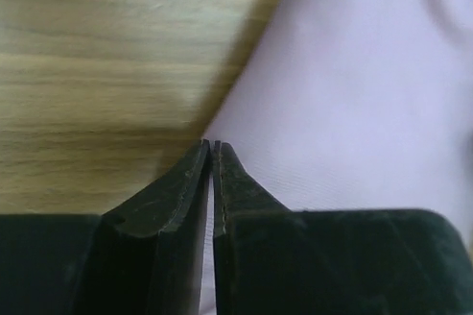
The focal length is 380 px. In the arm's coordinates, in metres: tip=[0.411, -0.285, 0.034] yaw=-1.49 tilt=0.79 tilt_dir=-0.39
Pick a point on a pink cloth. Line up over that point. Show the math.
Pink cloth: at (390, 58)
Spot straight below the gripper: (196, 137)
Offset right in the picture: about 0.099 m
Offset up in the picture: about 0.032 m
Picture right, in the arm's axes = (cos(yaw), sin(yaw)) = (cos(-1.49), sin(-1.49)) = (0.081, -0.997)
Picture up, in the arm's axes = (-sin(yaw), cos(yaw)) = (0.997, 0.081)
Move = offset right * picture right + offset up * picture up = 0.099 * (0.081, -0.997) + 0.032 * (0.997, 0.081) = (0.040, -0.096) m
Target = tip + move = (0.411, -0.285) + (0.040, -0.096) = (0.451, -0.381) m
Distance to move = sqrt(0.040^2 + (-0.096)^2) = 0.104 m
Lined up already (within 0.02 m)? 0.104 >= 0.02, so no
